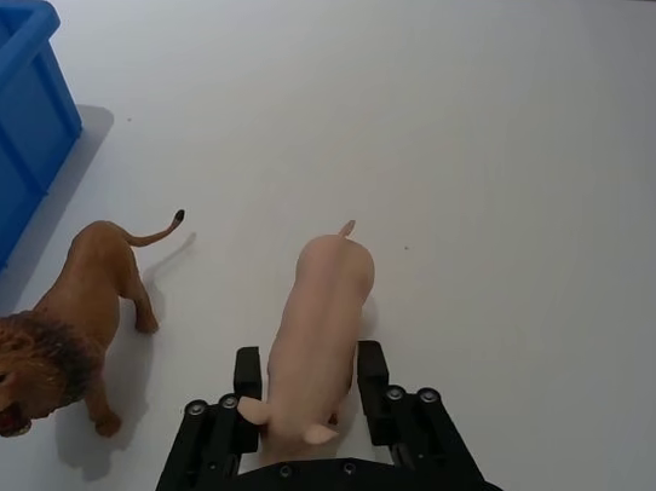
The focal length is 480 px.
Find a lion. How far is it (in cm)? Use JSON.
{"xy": [74, 318], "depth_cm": 15.5}
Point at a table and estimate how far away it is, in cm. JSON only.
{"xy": [516, 167], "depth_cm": 27.0}
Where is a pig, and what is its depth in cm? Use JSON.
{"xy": [324, 294], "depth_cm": 17.2}
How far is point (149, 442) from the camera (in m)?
0.18
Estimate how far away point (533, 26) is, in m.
0.36
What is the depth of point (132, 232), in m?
0.24
